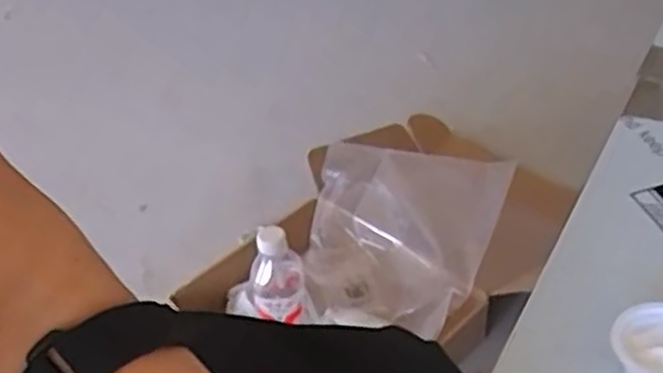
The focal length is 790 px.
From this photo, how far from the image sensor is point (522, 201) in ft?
3.87

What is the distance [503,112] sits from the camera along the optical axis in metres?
1.79

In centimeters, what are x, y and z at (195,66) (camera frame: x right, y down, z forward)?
(-32.9, -29.1, 195.8)

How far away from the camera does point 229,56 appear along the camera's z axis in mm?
1995

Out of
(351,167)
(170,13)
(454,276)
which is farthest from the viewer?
(170,13)

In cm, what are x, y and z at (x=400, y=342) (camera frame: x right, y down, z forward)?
(3.8, 8.5, 42.3)

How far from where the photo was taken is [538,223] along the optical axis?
109.5cm

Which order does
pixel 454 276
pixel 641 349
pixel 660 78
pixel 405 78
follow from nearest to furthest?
pixel 641 349 < pixel 660 78 < pixel 454 276 < pixel 405 78

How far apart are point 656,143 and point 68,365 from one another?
1.476 feet

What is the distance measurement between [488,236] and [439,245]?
0.07 meters

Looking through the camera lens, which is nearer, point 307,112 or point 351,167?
point 351,167

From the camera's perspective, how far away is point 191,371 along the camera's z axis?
295 millimetres

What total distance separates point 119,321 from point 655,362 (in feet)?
0.86

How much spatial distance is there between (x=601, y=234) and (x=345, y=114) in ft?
4.33

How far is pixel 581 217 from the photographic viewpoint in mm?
523

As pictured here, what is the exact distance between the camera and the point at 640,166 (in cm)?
54.8

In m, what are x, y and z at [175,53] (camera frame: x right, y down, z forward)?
(-0.385, -0.330, 2.002)

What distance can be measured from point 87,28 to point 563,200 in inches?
50.42

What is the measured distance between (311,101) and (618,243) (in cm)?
141.9

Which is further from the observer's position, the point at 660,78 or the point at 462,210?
the point at 462,210

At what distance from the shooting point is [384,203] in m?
1.10

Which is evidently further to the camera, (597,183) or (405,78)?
(405,78)

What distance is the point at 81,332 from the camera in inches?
11.14
